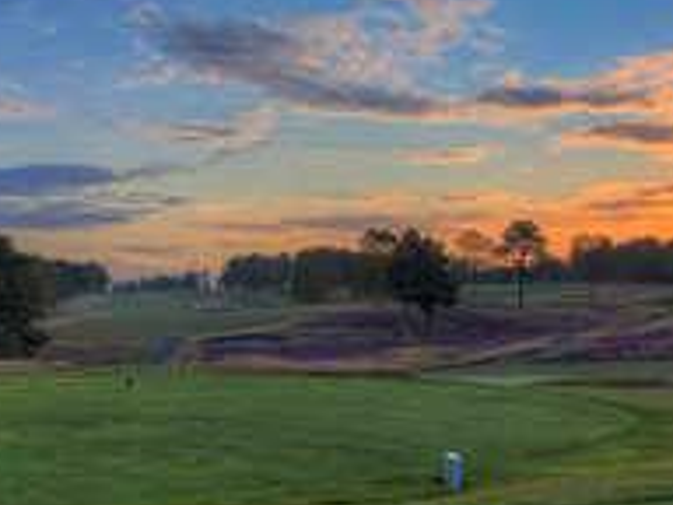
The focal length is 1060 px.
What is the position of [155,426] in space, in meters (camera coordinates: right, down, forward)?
(-4.86, 4.66, 27.87)

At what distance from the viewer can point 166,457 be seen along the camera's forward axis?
23447 mm

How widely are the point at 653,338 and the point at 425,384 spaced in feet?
120

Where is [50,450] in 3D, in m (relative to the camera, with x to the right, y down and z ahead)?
(-6.61, 4.60, 23.62)

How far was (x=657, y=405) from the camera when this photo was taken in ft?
127

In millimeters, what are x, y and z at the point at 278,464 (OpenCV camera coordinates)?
(-1336, 4681, 23350)

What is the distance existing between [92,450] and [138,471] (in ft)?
8.85

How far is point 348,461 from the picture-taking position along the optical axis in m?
24.1

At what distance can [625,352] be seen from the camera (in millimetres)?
70949

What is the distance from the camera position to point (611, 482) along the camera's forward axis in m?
19.4

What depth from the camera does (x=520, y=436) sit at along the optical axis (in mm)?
29339

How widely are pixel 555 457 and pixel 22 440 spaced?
1266 centimetres

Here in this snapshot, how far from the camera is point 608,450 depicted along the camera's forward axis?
89.6 ft

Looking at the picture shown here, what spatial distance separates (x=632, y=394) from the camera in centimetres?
4411

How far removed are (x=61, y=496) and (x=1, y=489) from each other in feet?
4.57

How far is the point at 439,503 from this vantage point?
16.6 meters
